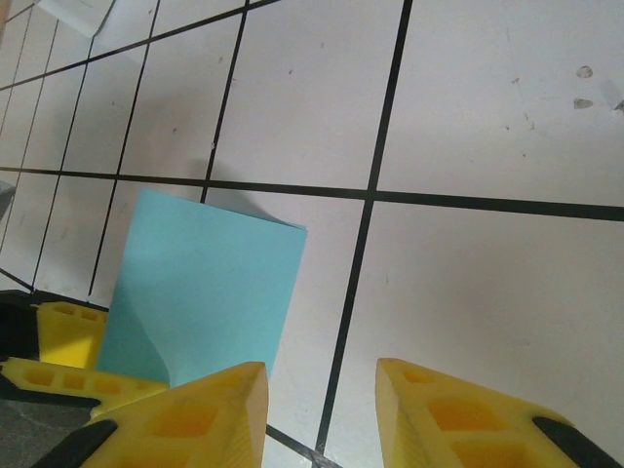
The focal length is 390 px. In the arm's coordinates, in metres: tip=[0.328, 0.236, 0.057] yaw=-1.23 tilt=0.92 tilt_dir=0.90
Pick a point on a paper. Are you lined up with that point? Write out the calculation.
Paper: at (205, 288)
Spot straight below the gripper: (399, 369)
Error right in the image ≈ -0.083 m
Error up in the image ≈ 0.034 m
Image right, in the arm's axes = (cos(yaw), sin(yaw)) = (cos(-1.23), sin(-1.23)) = (0.334, -0.942)
Image up, in the arm's axes = (-sin(yaw), cos(yaw)) = (0.942, 0.334)
Move = error right * image right + error up * image up = -0.083 * (0.334, -0.942) + 0.034 * (0.942, 0.334) = (0.004, 0.090) m
Goal = tip + move = (0.328, 0.236) + (0.004, 0.090) = (0.332, 0.326) m
Length of the move = sqrt(0.004^2 + 0.090^2) = 0.090 m
Lined up (within 0.02 m)? 0.090 >= 0.02, so no
